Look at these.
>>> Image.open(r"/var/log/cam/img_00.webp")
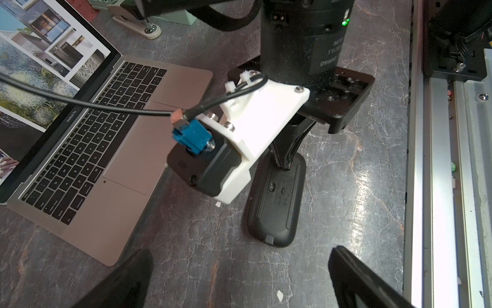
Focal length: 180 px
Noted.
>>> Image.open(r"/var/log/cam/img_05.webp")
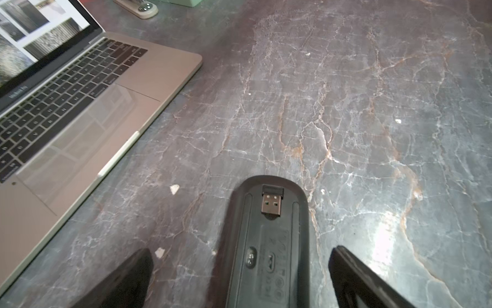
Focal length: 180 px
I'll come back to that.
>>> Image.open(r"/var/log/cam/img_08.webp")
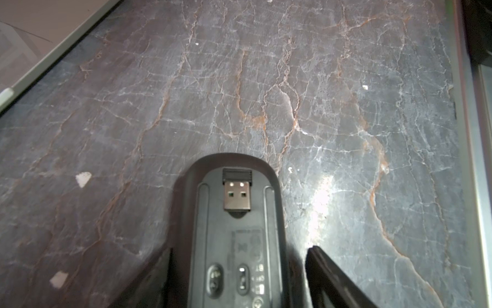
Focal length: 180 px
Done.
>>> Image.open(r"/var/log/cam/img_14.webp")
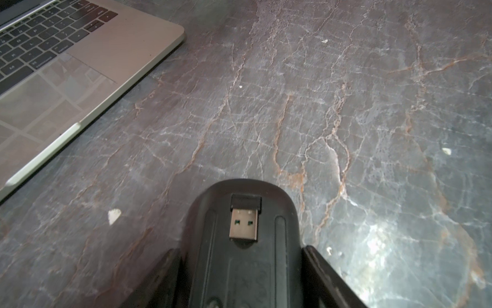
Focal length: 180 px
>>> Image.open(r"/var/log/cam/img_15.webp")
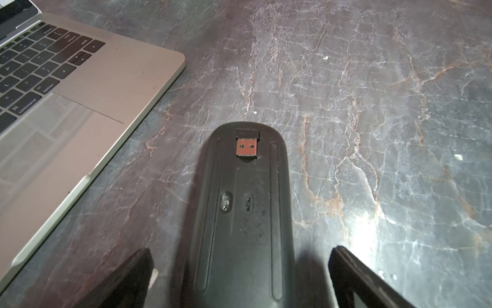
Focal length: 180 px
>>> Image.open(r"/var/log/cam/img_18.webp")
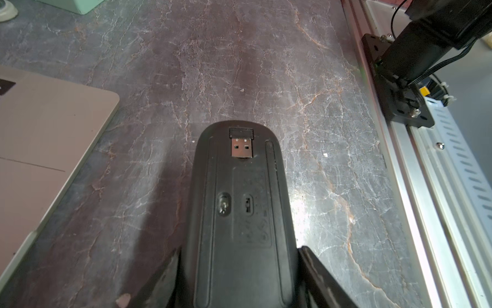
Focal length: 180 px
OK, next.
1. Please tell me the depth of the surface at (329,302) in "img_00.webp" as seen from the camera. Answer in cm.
19.4 cm
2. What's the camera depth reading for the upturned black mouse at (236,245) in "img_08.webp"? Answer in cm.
8.2 cm
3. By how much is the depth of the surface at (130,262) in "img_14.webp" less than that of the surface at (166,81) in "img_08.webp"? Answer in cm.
3.8 cm
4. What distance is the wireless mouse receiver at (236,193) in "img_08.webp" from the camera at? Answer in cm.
9.0 cm
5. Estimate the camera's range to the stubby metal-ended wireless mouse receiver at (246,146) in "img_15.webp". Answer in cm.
11.1 cm
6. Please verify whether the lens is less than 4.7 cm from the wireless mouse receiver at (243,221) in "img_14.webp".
no
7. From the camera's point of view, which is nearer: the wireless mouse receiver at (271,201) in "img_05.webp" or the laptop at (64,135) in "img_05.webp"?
the wireless mouse receiver
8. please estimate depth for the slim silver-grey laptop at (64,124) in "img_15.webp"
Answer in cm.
14.3 cm
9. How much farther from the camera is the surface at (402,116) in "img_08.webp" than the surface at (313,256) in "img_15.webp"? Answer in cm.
4.4 cm
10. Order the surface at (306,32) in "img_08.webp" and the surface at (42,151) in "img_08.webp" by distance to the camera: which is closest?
the surface at (42,151) in "img_08.webp"
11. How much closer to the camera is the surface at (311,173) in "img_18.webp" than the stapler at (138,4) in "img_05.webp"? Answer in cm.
13.9 cm
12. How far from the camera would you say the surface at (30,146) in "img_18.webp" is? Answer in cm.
14.8 cm
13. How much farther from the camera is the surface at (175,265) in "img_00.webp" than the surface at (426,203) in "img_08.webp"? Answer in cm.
9.4 cm
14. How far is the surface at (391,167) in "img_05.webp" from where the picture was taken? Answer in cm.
15.7 cm
